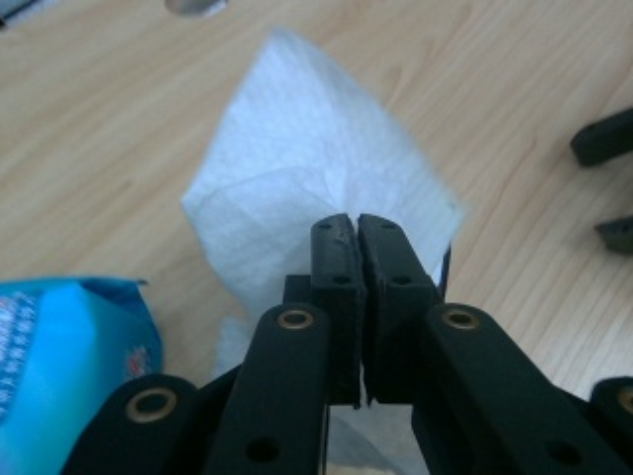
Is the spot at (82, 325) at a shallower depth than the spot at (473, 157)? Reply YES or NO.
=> YES
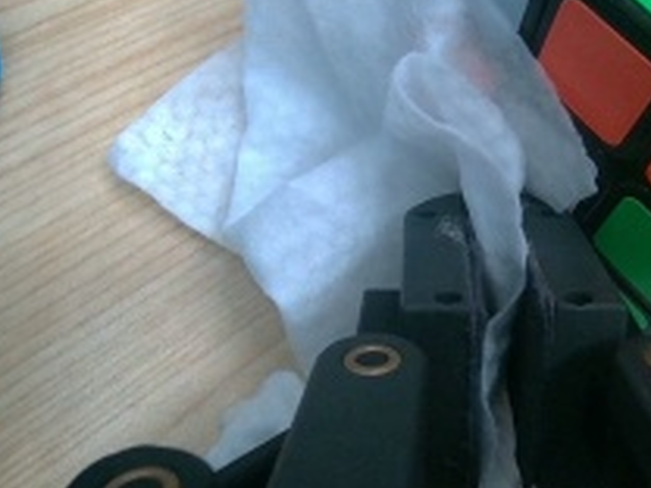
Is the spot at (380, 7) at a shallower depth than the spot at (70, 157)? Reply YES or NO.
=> YES
